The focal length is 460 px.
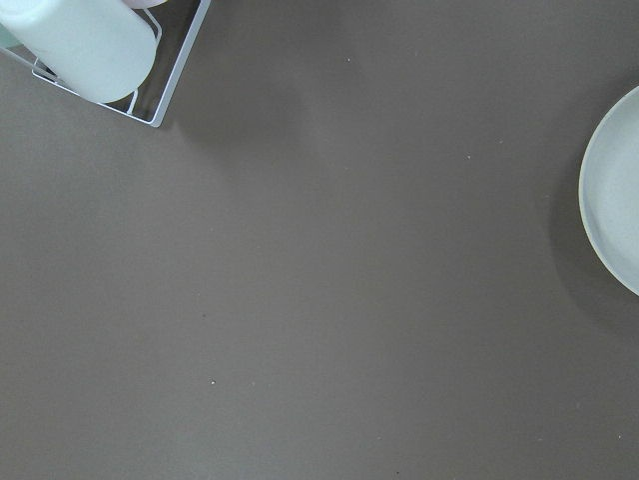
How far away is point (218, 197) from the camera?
43.4 cm

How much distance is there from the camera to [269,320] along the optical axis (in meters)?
0.428

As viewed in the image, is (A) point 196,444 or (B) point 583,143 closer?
(B) point 583,143

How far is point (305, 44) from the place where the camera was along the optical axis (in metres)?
0.427

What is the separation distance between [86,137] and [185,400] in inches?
10.57

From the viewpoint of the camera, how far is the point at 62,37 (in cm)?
29.5

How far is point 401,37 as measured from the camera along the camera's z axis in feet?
1.373

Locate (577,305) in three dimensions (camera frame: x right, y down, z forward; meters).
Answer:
(0.223, 0.054, 0.401)

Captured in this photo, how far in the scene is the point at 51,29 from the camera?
0.945 feet

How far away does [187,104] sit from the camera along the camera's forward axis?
0.438 metres

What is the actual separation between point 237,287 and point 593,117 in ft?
1.148

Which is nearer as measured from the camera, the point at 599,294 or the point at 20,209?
the point at 599,294

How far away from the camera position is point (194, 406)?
434 millimetres

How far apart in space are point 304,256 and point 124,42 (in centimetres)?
22.0

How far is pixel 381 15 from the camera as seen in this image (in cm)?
42.0

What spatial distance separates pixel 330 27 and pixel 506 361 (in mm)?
338

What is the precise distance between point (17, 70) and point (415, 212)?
41.3 cm

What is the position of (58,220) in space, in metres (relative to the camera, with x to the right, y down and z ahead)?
(-0.254, -0.022, 0.450)

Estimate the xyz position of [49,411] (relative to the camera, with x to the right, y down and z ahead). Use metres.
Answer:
(-0.262, 0.163, 0.448)

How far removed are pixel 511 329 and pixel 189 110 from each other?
354 mm
